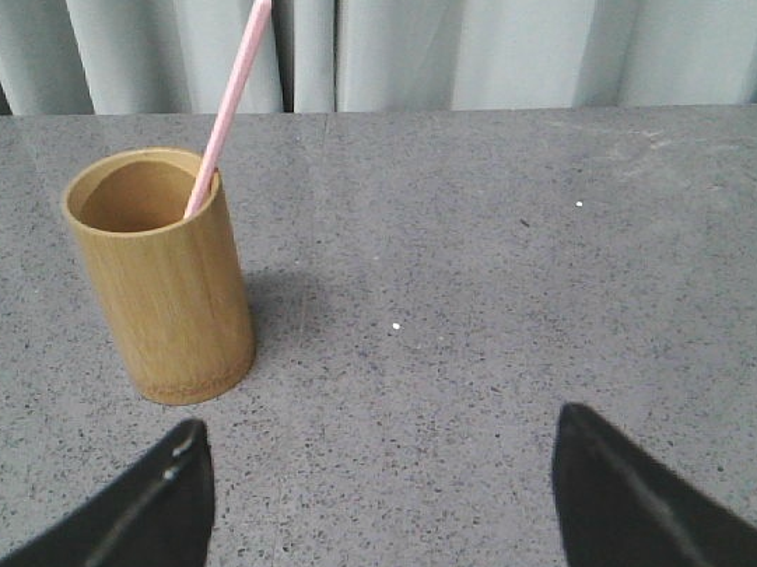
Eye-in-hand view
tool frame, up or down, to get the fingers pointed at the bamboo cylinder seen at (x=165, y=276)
In the gripper frame, the vertical direction toward the bamboo cylinder seen at (x=165, y=276) is down.
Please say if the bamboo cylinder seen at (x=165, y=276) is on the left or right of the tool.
Aligning the TCP with the bamboo cylinder seen at (x=165, y=276) requires a shift to the left.
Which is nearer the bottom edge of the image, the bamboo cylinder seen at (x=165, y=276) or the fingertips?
The fingertips are closer to the bottom edge than the bamboo cylinder seen at (x=165, y=276).
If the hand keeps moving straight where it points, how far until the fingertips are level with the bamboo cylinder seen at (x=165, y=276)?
Projected onto the approach axis, the distance from the fingertips to the bamboo cylinder seen at (x=165, y=276) comes to 22.2 centimeters.
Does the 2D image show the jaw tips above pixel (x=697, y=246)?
No.
